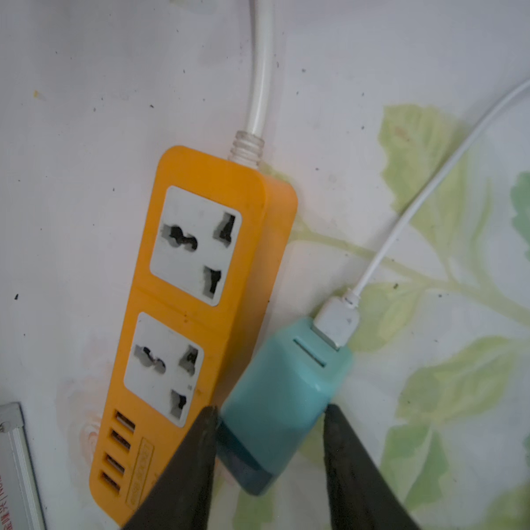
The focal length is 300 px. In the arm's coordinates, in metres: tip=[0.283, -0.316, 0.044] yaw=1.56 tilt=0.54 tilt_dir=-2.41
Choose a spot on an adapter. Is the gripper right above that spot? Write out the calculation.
Adapter: pixel (284, 394)
Where the gripper would land: (273, 424)
Offset right in the picture ≈ 0.004 m
Offset up in the picture ≈ 0.011 m
Picture right, in the arm's axes = (cos(yaw), sin(yaw)) = (cos(1.56), sin(1.56)) = (0.011, 1.000)
Picture up, in the arm's axes = (-sin(yaw), cos(yaw)) = (-1.000, 0.011)
Move = offset right * picture right + offset up * picture up = 0.004 * (0.011, 1.000) + 0.011 * (-1.000, 0.011) = (-0.011, 0.004) m
New position = tip + move = (0.283, -0.316) + (-0.011, 0.004) = (0.272, -0.312) m
Length of the move = sqrt((-0.011)^2 + 0.004^2) = 0.012 m
Lined up (within 0.02 m)? 0.012 < 0.02, so yes
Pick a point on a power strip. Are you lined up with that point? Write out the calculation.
Power strip: pixel (206, 293)
Where the gripper would land: (273, 424)
Offset right in the picture ≈ -0.030 m
Offset up in the picture ≈ 0.037 m
Picture right, in the arm's axes = (cos(yaw), sin(yaw)) = (cos(1.56), sin(1.56)) = (0.011, 1.000)
Picture up, in the arm's axes = (-sin(yaw), cos(yaw)) = (-1.000, 0.011)
Move = offset right * picture right + offset up * picture up = -0.030 * (0.011, 1.000) + 0.037 * (-1.000, 0.011) = (-0.037, -0.030) m
New position = tip + move = (0.283, -0.316) + (-0.037, -0.030) = (0.246, -0.346) m
Length of the move = sqrt((-0.037)^2 + (-0.030)^2) = 0.048 m
Lined up (within 0.02 m)? 0.048 >= 0.02, so no
